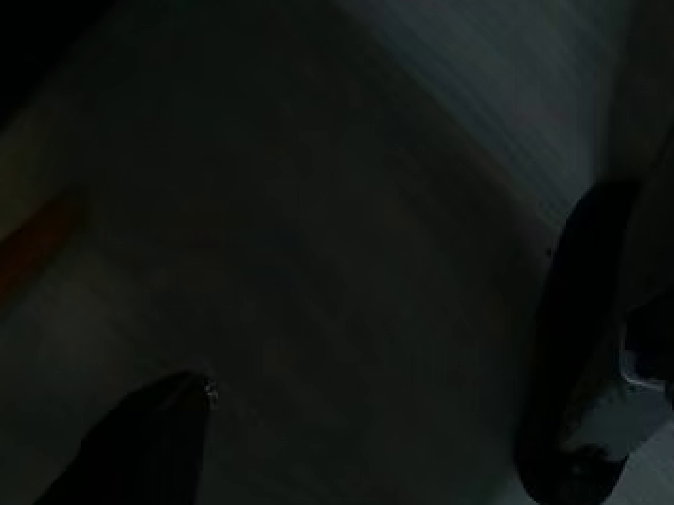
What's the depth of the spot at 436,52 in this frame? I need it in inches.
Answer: 20.0 inches.
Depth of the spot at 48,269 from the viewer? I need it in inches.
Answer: 21.9 inches.
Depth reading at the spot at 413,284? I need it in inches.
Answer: 20.5 inches.
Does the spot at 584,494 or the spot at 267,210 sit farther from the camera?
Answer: The spot at 267,210.
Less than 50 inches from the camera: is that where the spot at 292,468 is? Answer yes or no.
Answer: Yes.
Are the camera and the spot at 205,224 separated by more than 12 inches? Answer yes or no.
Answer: Yes.
